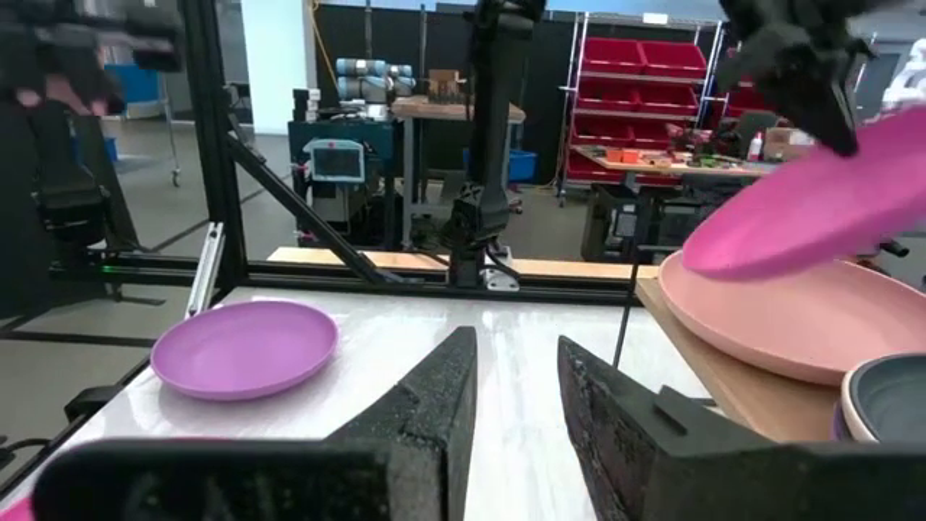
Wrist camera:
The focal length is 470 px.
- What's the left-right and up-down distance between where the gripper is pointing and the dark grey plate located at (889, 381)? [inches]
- 8.2 inches to the right, 3.3 inches down.
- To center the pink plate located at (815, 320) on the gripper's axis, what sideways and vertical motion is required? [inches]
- 11.0 inches to the right, 4.9 inches down.
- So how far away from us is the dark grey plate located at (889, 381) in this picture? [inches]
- 9.4 inches.
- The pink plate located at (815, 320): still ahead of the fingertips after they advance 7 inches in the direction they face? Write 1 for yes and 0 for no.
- 1
